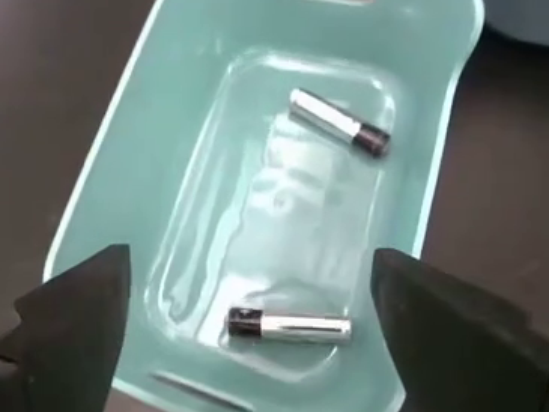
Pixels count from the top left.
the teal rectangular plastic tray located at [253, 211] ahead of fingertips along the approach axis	7.8 centimeters.
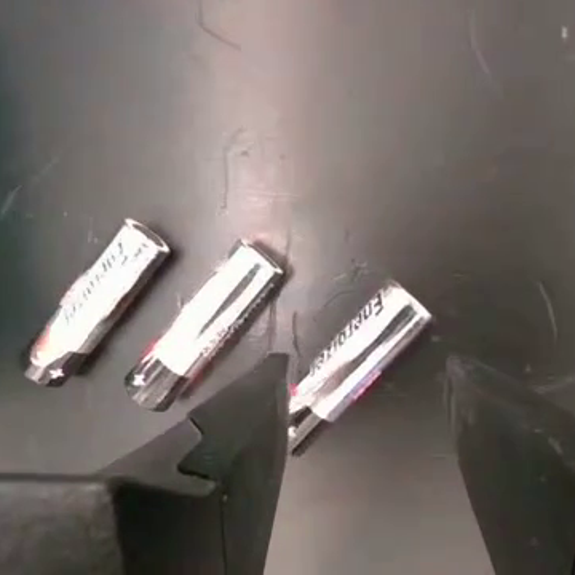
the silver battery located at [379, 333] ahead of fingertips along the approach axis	2.1 centimeters.
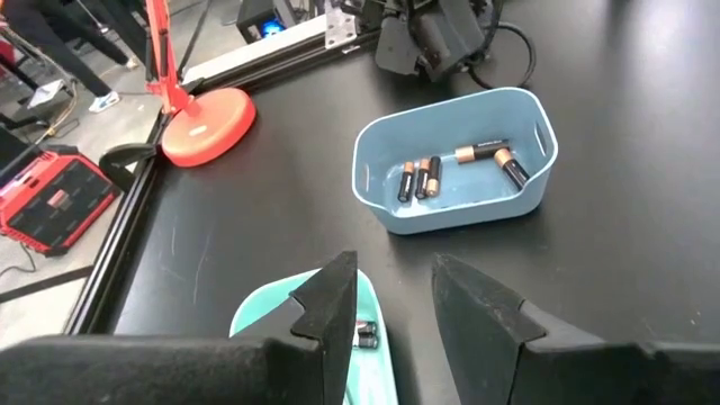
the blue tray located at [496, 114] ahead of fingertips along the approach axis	22.2 centimeters.
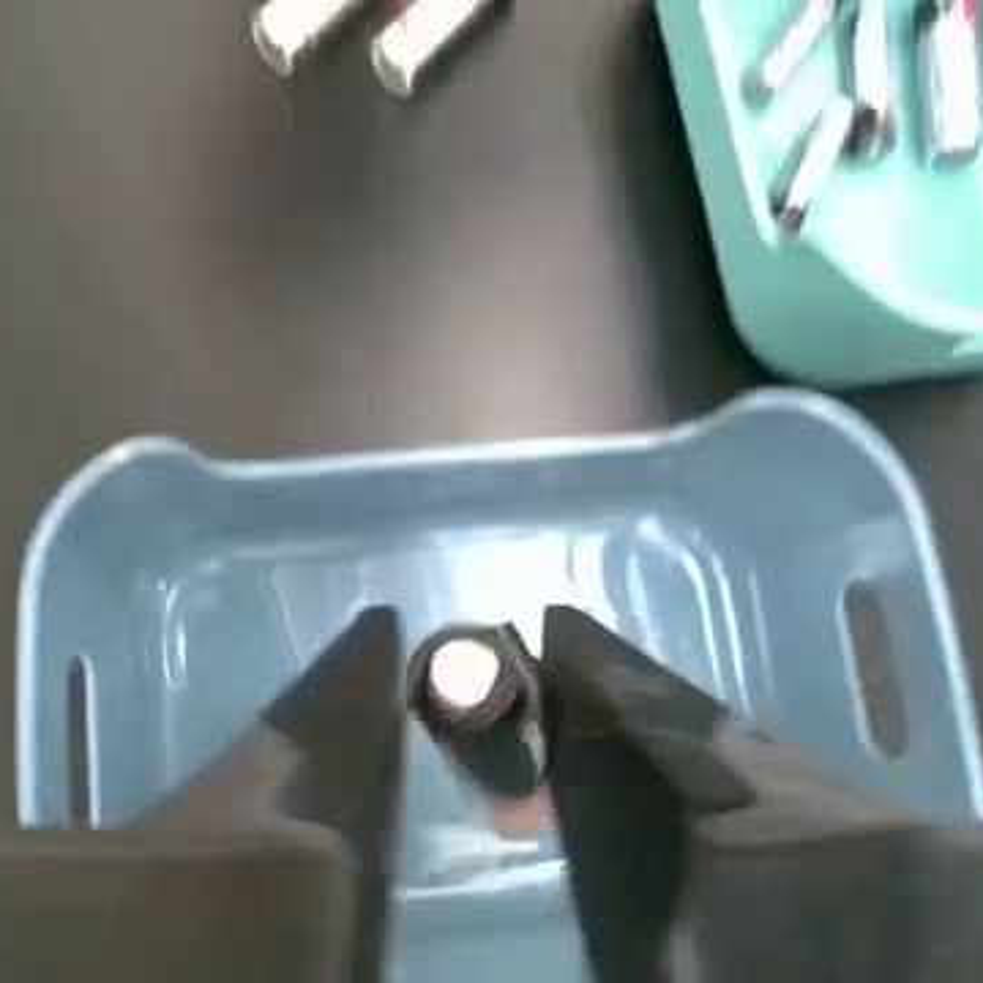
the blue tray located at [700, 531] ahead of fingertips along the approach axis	9.1 centimeters.
